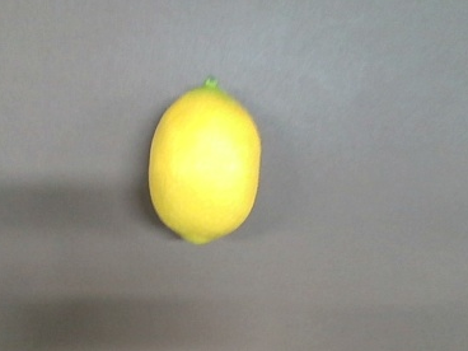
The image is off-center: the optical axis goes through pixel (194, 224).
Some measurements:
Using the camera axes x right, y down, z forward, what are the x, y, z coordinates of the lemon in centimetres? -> (0.7, -4.2, 25.2)
